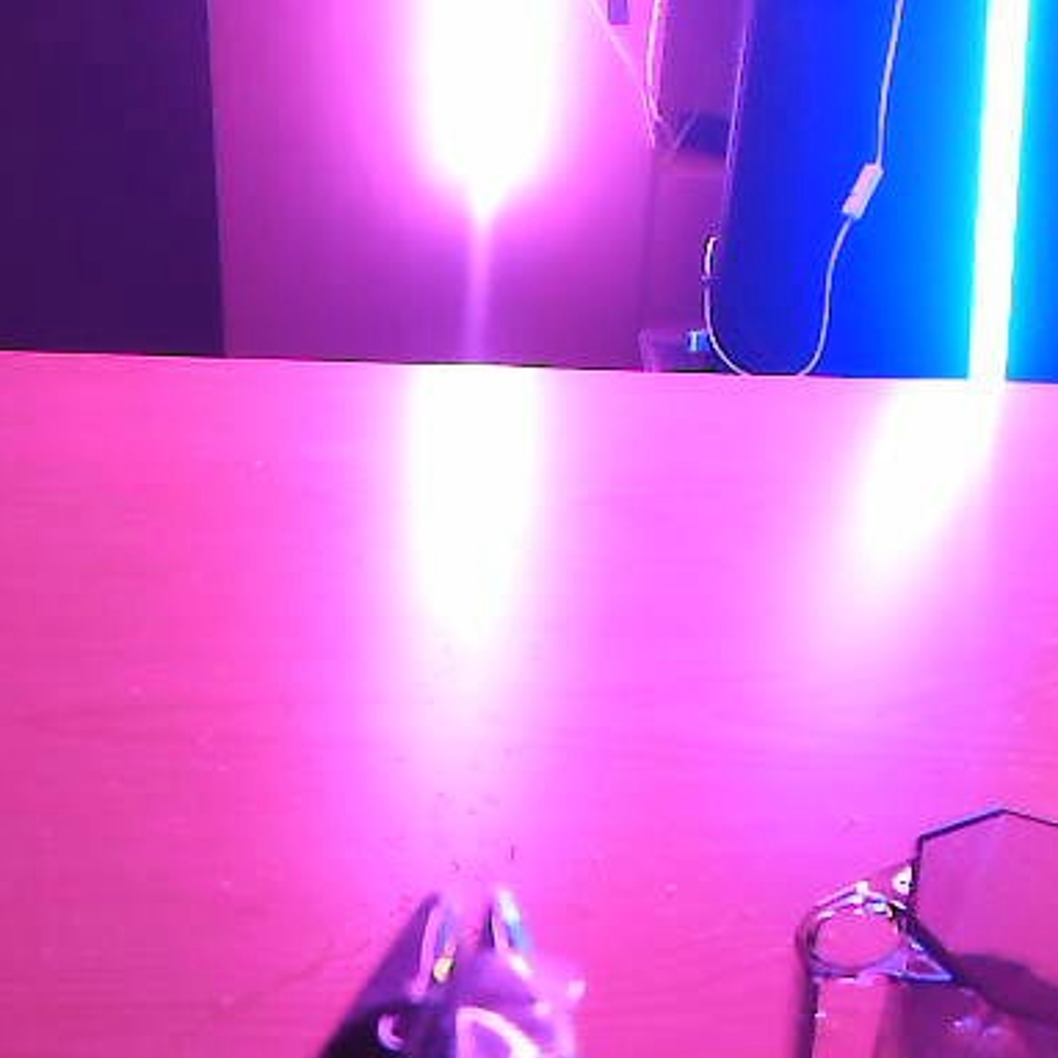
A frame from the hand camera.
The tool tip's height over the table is 274 millimeters.
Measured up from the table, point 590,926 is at 0 millimeters.
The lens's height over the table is 350 millimeters.
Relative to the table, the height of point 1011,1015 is 100 millimeters.
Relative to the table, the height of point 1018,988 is 97 millimeters.
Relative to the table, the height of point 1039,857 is 98 millimeters.
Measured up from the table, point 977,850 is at 99 millimeters.
